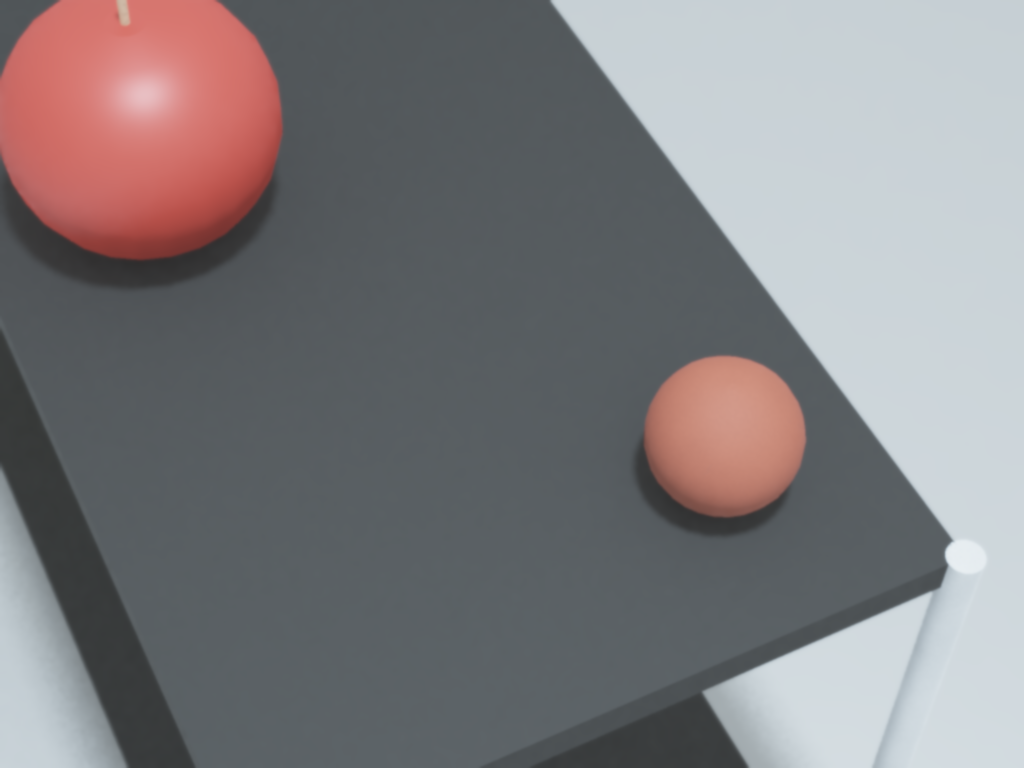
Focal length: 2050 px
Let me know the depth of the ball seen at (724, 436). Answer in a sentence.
Relative to the camera, the ball seen at (724, 436) sits at a depth of 490 millimetres.
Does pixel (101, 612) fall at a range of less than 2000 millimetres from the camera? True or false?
true
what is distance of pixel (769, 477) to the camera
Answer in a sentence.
From the viewpoint of this photo, pixel (769, 477) is 495 millimetres away.
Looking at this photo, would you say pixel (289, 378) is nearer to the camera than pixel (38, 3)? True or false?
true
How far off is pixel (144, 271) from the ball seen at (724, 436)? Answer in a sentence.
The direct distance between the ball seen at (724, 436) and pixel (144, 271) works out to 175 millimetres.
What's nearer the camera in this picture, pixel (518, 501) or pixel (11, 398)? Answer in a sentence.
Looking at pixel (518, 501) and pixel (11, 398), the camera sits closer to pixel (518, 501).
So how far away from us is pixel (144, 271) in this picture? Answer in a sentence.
Looking through the camera, pixel (144, 271) is about 565 millimetres away.
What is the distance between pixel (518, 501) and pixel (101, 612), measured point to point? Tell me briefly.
Straight-line distance, pixel (518, 501) to pixel (101, 612): 274 millimetres.
